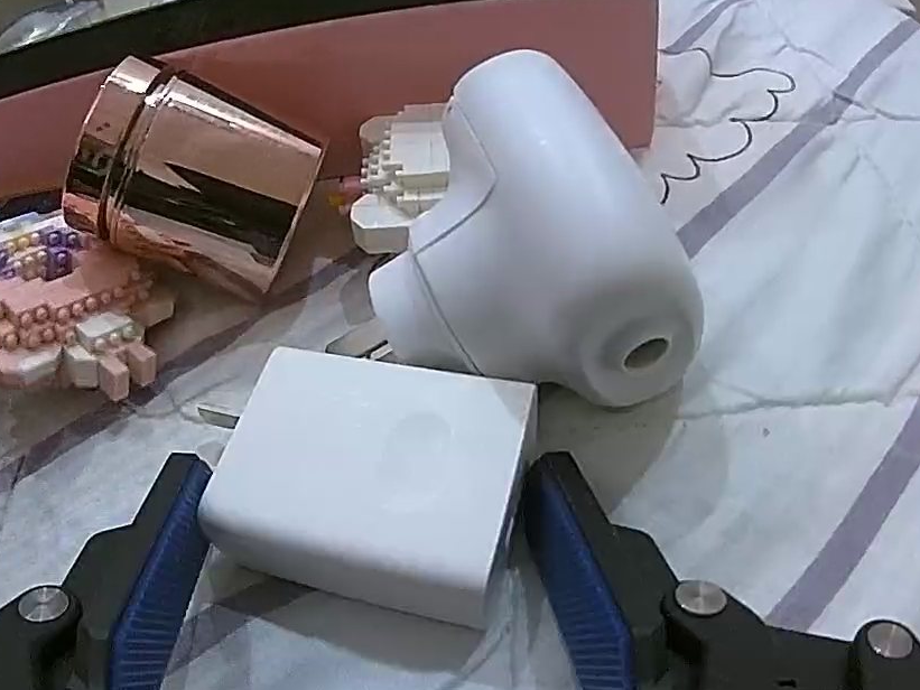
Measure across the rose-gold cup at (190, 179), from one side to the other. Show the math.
Actual span ~ 4.1 cm
Edges: (156, 263), (226, 94)
Span in the image = sqrt((226 - 156)**2 + (263 - 94)**2) = 183 px
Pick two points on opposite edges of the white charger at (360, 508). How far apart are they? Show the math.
Actual span ~ 4.0 cm
Edges: (334, 593), (404, 365)
Span in the image = sqrt((404 - 334)**2 + (593 - 365)**2) = 239 px
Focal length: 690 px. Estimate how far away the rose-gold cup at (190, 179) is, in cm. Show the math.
Distance = focal length * actual span / span in the image = 690 * 4.1 / 183 = 15.5 cm
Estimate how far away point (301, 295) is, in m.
0.162
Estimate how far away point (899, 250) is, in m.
0.130
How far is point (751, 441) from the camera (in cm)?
11.1
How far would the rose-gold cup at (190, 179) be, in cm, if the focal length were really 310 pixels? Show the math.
Distance = focal length * actual span / span in the image = 310 * 4.1 / 183 = 6.9 cm
